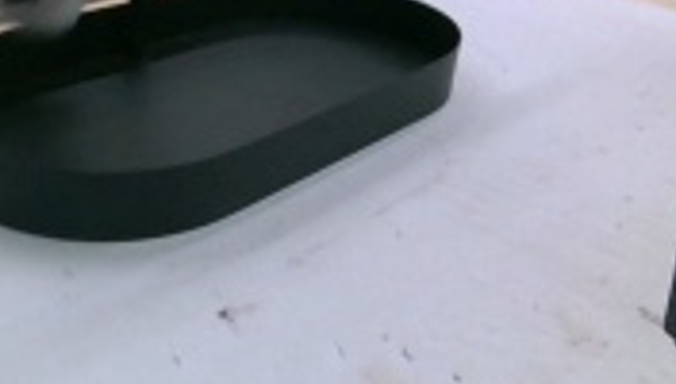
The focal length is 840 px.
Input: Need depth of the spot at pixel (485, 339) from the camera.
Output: 293mm
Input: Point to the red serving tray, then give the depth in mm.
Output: not found
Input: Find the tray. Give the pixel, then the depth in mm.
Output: (197, 113), 418mm
